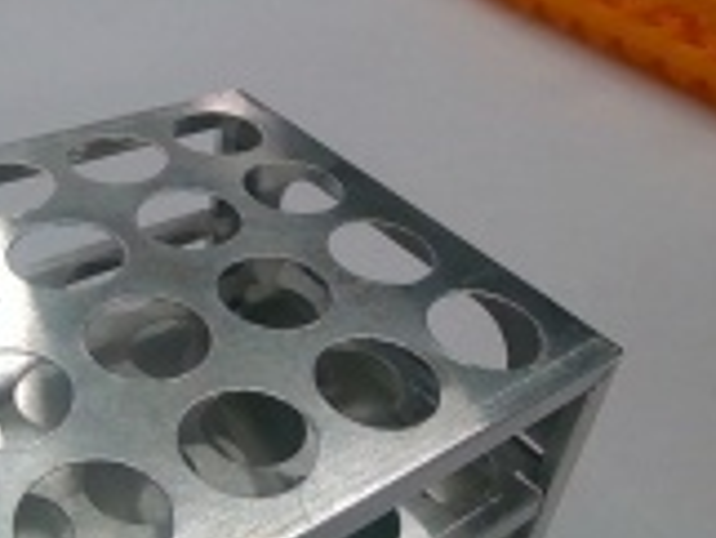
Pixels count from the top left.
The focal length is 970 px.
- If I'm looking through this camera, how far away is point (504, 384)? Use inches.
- Somewhere near 5.8 inches.
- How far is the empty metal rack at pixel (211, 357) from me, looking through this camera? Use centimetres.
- Roughly 13.7 centimetres from the viewpoint.
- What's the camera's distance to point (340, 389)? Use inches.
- Its depth is about 5.9 inches.
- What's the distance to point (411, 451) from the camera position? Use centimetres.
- Around 13.2 centimetres.
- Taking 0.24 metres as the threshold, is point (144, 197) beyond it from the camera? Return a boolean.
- False
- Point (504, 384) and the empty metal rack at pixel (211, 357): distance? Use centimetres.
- Close to 4.4 centimetres.
